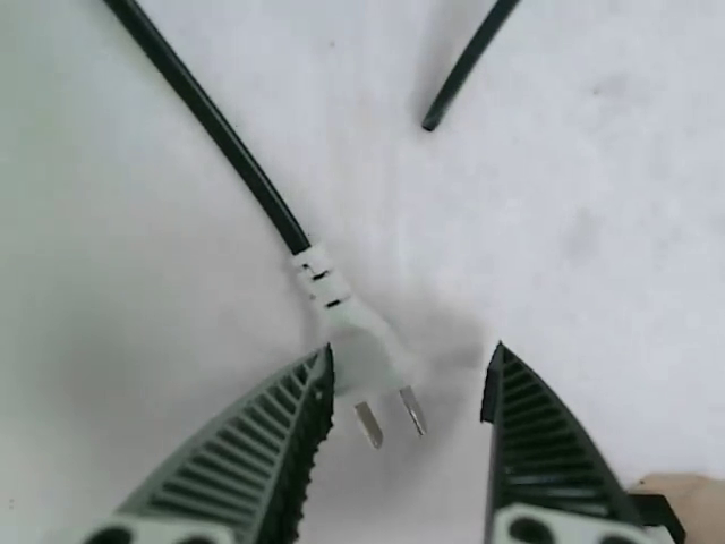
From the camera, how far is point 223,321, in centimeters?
14.4
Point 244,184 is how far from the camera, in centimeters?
12.9
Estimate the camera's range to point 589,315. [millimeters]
139
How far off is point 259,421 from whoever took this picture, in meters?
0.099
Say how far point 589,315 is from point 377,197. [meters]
0.066
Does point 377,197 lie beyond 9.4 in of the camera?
No.
